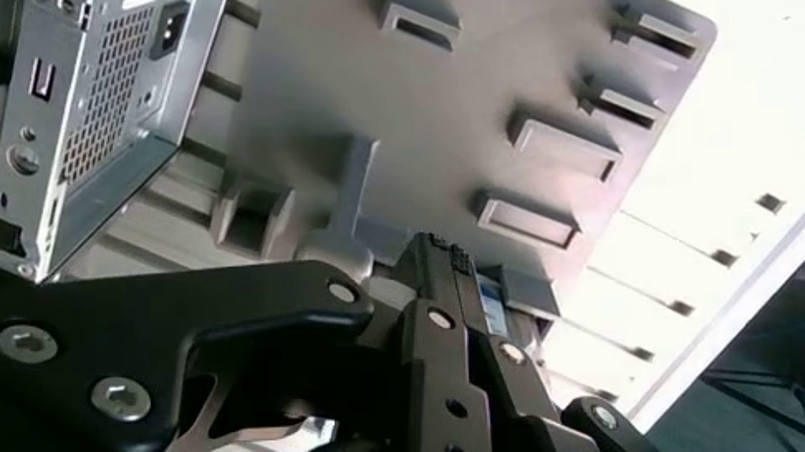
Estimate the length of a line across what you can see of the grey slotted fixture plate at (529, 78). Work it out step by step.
Actual size ≈ 21.6 cm
Edges: (245, 74), (667, 116)
Size in the image = sqrt((667 - 245)^2 + (116 - 74)^2) = 424 px
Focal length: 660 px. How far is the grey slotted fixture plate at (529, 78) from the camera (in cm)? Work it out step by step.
Depth = focal length * actual size / size in the image = 660 * 21.6 / 424 = 33.6 cm
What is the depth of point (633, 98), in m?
0.319
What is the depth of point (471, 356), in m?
0.127
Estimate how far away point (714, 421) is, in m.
1.471
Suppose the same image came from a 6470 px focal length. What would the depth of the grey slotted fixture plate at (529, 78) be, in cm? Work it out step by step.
Depth = focal length * actual size / size in the image = 6470 * 21.6 / 424 = 329.6 cm
